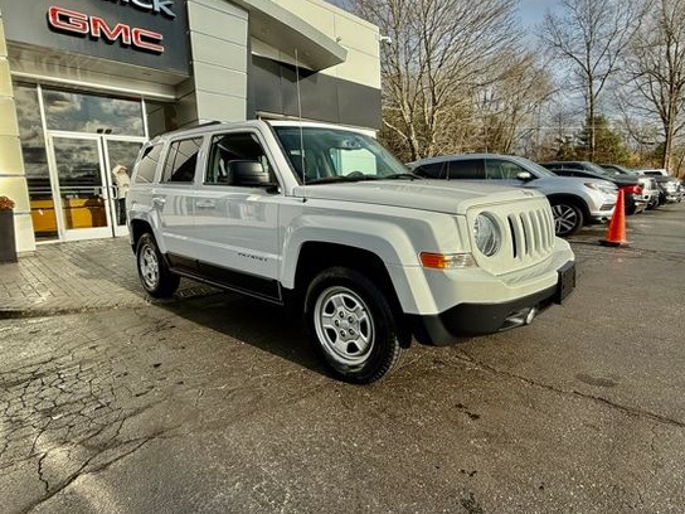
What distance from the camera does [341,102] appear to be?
1565 centimetres

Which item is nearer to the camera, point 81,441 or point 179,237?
point 81,441

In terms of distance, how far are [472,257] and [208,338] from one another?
2715 millimetres

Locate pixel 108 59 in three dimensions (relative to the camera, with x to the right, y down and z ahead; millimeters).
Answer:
(-5172, -4368, 9008)

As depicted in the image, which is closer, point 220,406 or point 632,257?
point 220,406

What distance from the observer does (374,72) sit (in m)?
17.2

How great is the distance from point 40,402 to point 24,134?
9.13 m

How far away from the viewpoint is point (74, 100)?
10021mm

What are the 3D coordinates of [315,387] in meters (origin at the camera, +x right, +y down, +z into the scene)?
(-0.20, 0.95, 3.05)

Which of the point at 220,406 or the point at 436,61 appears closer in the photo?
the point at 220,406

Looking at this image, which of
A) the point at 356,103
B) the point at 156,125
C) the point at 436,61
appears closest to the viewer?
the point at 156,125

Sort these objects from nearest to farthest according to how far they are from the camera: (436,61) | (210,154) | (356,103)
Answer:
(210,154) → (356,103) → (436,61)

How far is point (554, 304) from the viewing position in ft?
10.1

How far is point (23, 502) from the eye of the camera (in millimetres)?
2048

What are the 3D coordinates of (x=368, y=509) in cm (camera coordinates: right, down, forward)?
(12, 116, 193)

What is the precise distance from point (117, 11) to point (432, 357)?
10218 millimetres

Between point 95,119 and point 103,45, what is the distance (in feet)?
6.89

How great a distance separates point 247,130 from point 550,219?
2787 millimetres

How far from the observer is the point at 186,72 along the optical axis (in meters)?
10.2

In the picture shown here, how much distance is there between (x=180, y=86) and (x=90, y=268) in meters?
6.06

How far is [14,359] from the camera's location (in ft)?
12.4

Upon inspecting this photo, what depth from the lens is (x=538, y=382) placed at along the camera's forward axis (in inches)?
120

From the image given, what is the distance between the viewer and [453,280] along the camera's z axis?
2503mm
